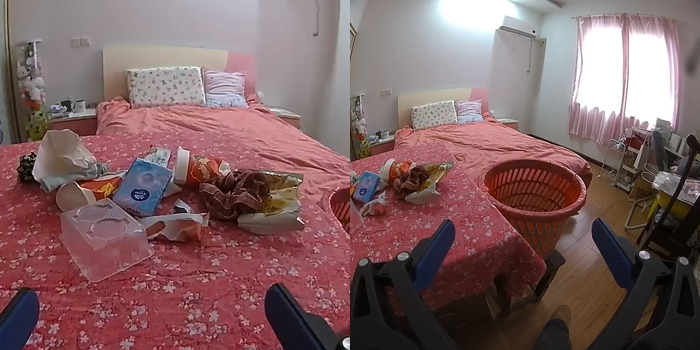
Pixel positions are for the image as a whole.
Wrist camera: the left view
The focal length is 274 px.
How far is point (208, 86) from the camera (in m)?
2.27
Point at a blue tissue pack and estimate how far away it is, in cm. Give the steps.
Position in the image: (143, 186)
Edge pixels: (124, 176), (161, 198)
Apparent span = √((161 - 124)² + (198 - 176)²) = 43 px
Physical span ≈ 5.4 cm
Depth = focal length · physical span / apparent span = 274 · 5.4 / 43 = 34.4 cm
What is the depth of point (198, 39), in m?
2.22
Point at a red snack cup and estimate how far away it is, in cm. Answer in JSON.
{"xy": [200, 169], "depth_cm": 37.4}
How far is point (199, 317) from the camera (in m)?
0.21
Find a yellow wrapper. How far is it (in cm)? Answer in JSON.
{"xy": [276, 206], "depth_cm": 30.8}
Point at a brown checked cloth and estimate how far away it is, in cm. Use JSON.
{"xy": [236, 190], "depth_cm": 33.2}
